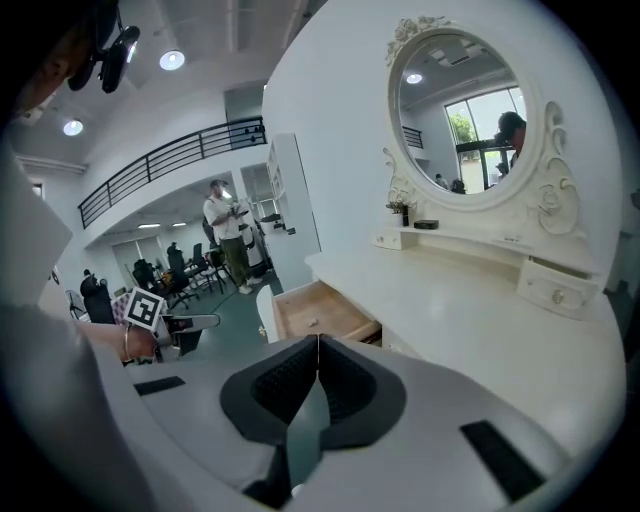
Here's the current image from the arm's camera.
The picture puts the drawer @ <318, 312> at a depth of 52 centimeters.
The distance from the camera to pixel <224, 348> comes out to 118 centimeters.
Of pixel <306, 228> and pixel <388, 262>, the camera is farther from pixel <306, 228>.
